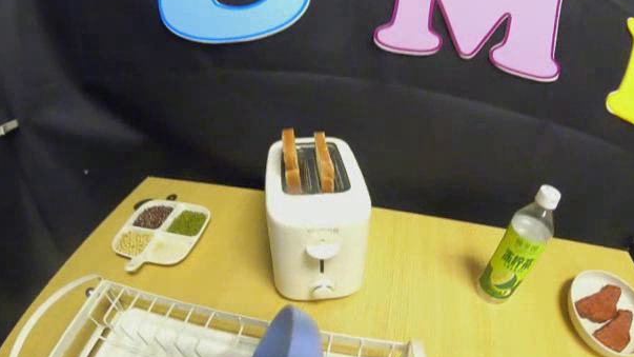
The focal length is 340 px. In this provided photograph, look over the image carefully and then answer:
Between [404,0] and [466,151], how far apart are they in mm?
346

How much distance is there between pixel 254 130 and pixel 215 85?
128 mm

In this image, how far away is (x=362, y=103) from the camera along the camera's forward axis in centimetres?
61.1

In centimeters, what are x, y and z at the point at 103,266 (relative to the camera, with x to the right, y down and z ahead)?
(-35.4, 14.8, 47.2)

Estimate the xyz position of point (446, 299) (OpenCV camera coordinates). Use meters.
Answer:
(0.184, 0.190, 0.433)

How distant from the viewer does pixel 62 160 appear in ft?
2.33

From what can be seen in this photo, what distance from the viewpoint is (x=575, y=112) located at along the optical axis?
0.55 m

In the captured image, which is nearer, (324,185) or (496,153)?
(324,185)

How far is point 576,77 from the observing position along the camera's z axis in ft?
1.67

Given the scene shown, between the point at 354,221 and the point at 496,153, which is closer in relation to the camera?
the point at 354,221

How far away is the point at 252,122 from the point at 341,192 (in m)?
0.33

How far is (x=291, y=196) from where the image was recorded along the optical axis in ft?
1.27

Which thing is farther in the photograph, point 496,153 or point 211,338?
point 496,153

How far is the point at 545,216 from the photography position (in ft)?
1.20

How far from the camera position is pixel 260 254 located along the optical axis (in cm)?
51.0

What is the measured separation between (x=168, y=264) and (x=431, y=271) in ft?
1.32

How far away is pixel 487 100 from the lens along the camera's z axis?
0.57 m
